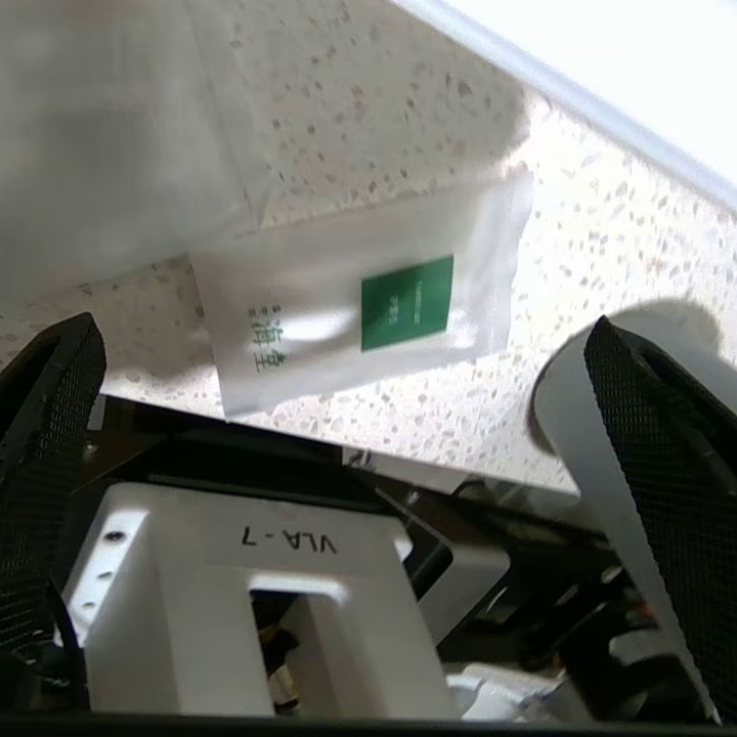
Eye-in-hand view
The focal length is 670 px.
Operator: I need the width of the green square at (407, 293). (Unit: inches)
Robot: 1.1 in
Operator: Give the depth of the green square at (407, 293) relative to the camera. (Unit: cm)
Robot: 19.4 cm
